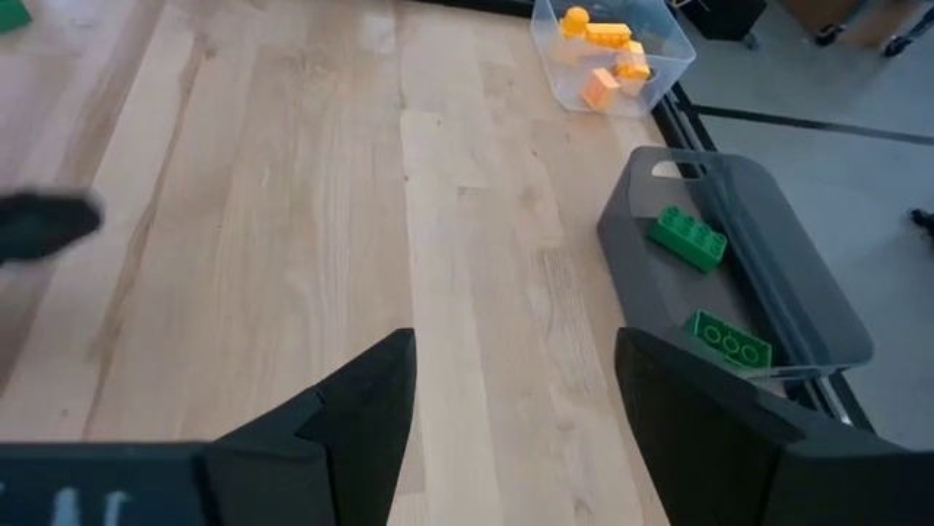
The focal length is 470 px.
0.84 inches wide hole, the green block seen at (679, 233) pass or not Answer: no
What's your best estimate of how long the green block seen at (679, 233) is? Tell me briefly. Answer: 2.5 inches or so.
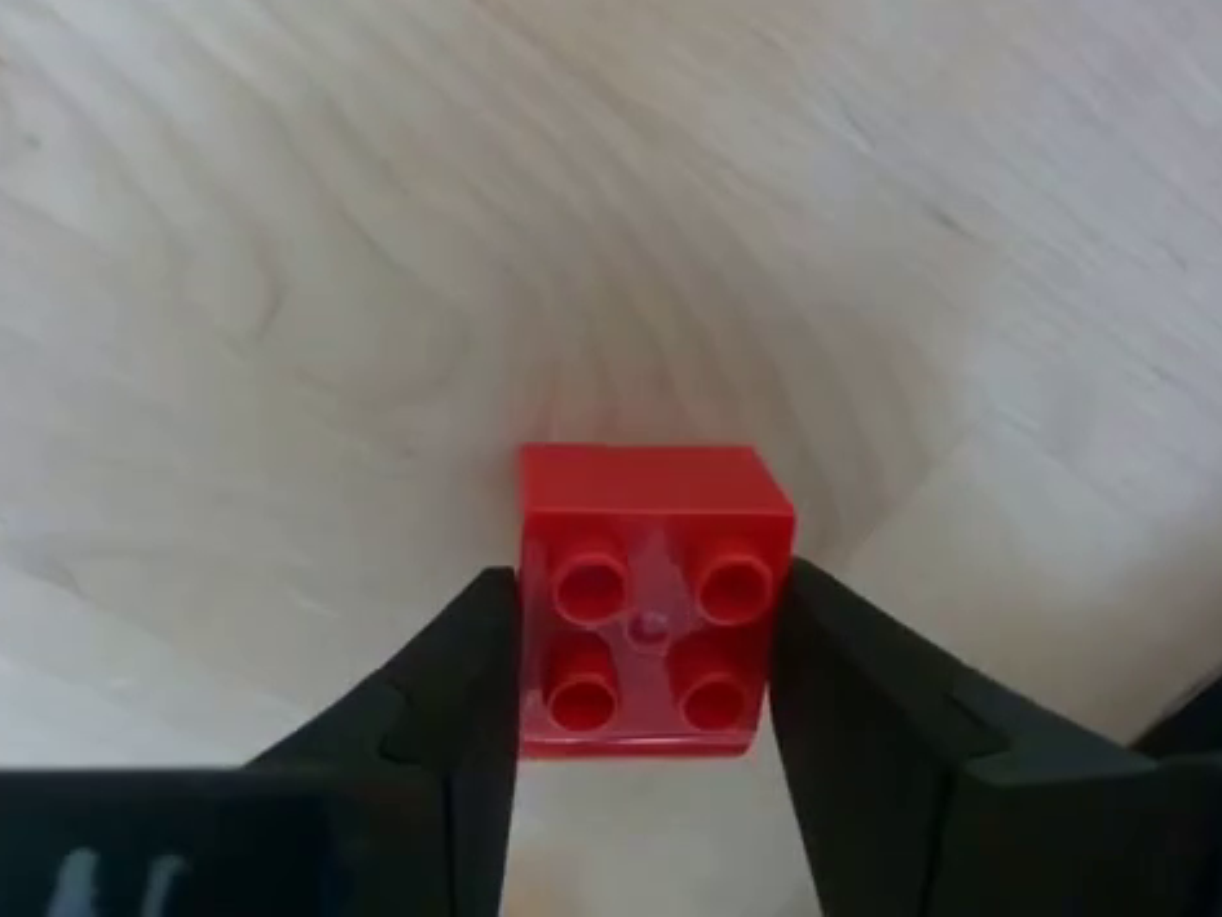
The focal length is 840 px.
2 inches wide hole, the red block seen at (657, 520) pass or not Answer: yes
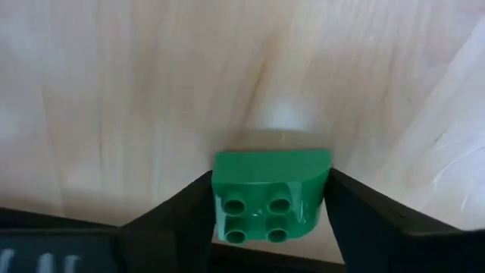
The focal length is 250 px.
3 inches wide hole, the small green studded plastic brick seen at (268, 183) pass or not Answer: yes
